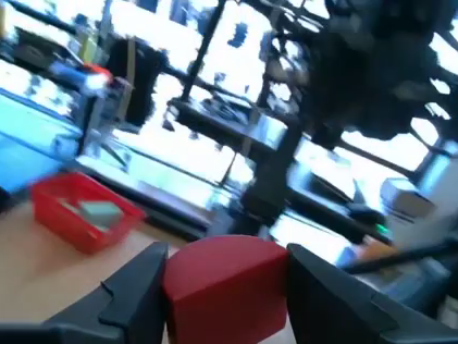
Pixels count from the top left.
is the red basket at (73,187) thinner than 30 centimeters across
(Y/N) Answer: Y
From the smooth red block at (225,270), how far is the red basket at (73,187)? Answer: Around 56.3 centimeters.
